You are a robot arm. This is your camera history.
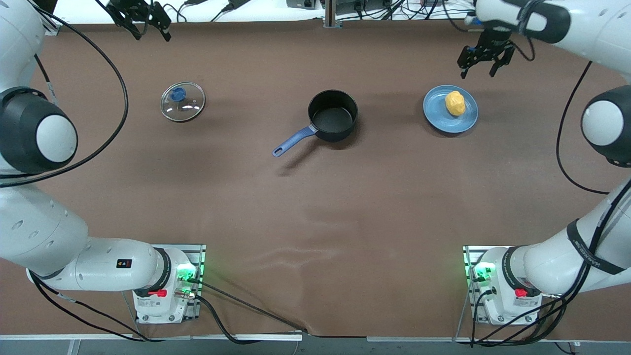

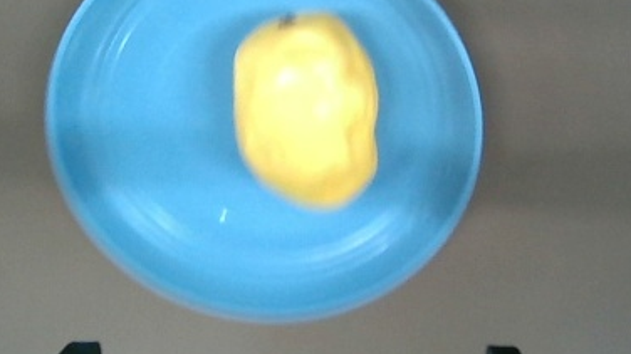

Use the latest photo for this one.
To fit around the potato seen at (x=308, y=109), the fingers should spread 5.9 centimetres.
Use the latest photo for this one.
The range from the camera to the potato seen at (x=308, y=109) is 26.2 centimetres.
